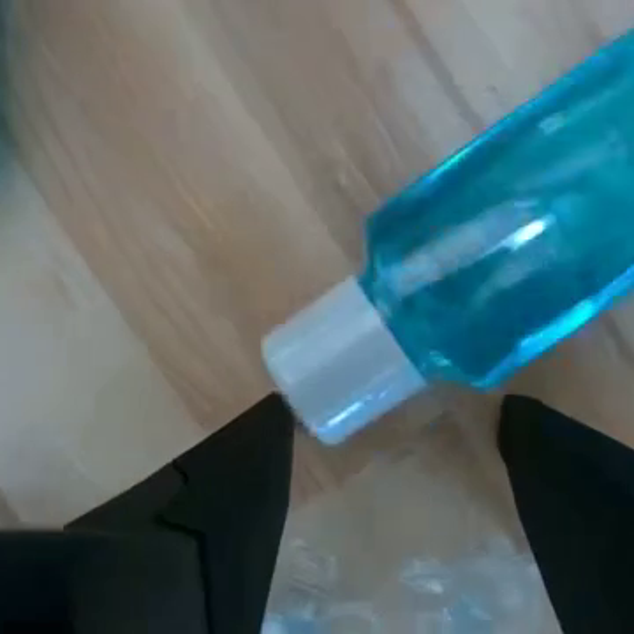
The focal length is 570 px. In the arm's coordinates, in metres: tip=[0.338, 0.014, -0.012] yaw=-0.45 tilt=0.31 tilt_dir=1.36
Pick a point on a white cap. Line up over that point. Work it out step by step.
White cap: at (344, 361)
Where the gripper would land: (400, 413)
Error right in the image ≈ -0.010 m
Error up in the image ≈ 0.013 m
Image right, in the arm's axes = (cos(yaw), sin(yaw)) = (cos(-0.45), sin(-0.45)) = (0.900, -0.435)
Image up, in the arm's axes = (-sin(yaw), cos(yaw)) = (0.435, 0.900)
Move = error right × image right + error up × image up = -0.010 × (0.900, -0.435) + 0.013 × (0.435, 0.900) = (-0.003, 0.016) m
Goal = tip + move = (0.338, 0.014) + (-0.003, 0.016) = (0.335, 0.030) m
Length of the move = √((-0.003)² + 0.016²) = 0.016 m
Lined up before moving (within 0.02 m)? 0.016 < 0.02, so yes
